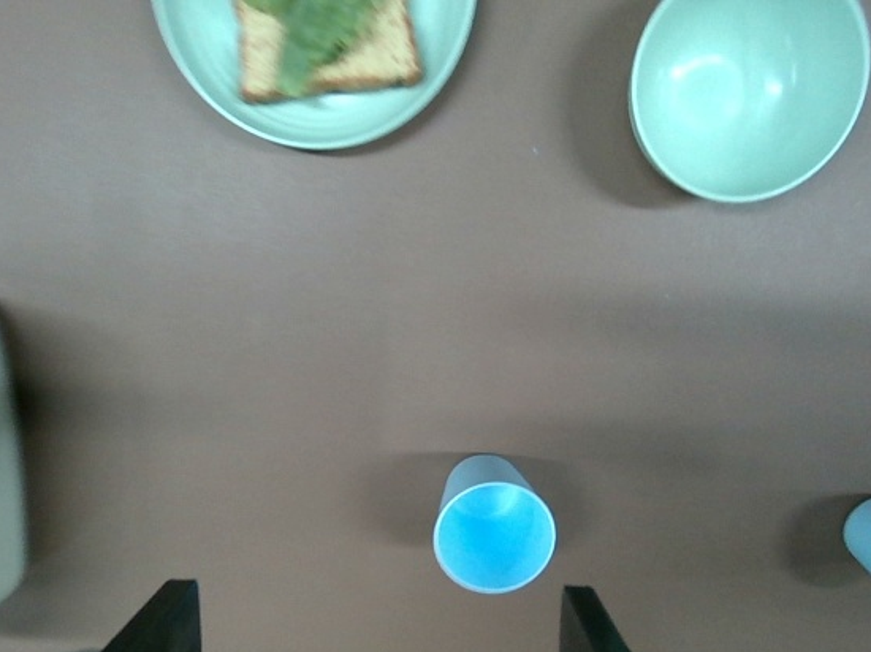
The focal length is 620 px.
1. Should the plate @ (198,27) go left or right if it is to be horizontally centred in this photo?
Right.
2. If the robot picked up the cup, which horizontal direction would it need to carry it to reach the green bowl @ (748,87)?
Right.
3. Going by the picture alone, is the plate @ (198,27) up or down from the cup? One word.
Up.
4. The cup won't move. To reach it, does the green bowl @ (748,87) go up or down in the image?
Down.
